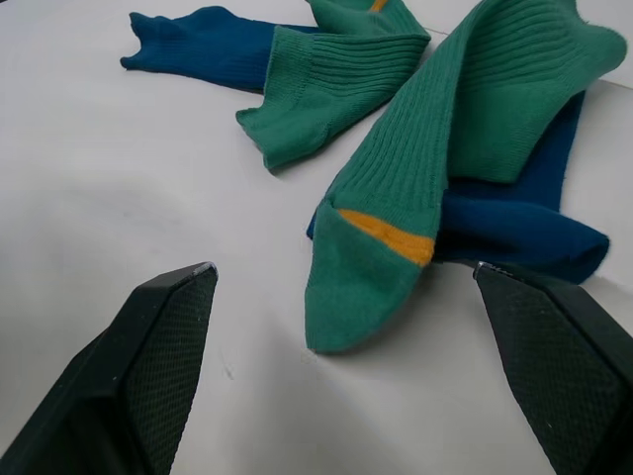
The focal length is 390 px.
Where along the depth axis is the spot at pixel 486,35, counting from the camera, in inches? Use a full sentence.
Seen from the camera, the spot at pixel 486,35 lies at a depth of 6.0 in.
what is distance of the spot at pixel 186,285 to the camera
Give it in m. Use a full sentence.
The spot at pixel 186,285 lies at roughly 0.082 m from the camera.
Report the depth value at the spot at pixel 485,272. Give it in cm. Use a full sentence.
The spot at pixel 485,272 is at a depth of 10.3 cm.
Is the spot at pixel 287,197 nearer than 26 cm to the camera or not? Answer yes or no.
yes
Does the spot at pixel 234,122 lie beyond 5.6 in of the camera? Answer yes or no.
yes
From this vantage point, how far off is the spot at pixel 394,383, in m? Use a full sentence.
From the viewpoint of this photo, the spot at pixel 394,383 is 0.119 m away.
